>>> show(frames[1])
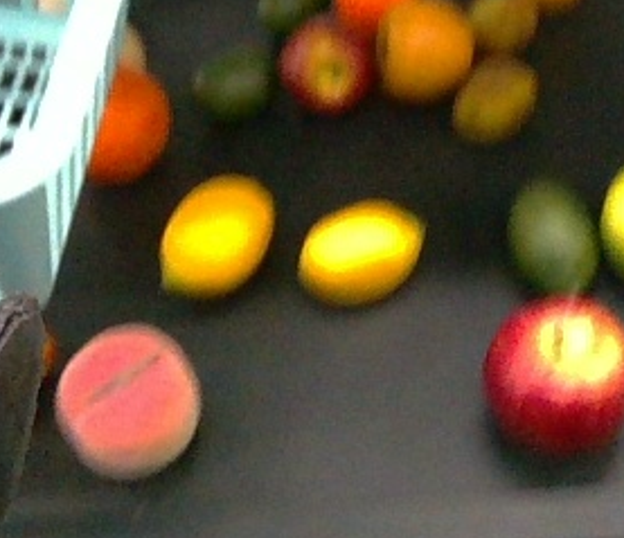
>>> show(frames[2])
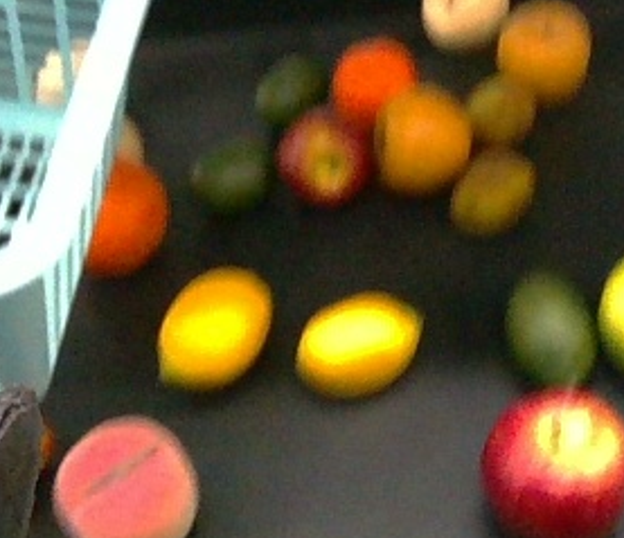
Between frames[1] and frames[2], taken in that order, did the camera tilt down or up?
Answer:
up
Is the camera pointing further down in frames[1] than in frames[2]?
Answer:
yes
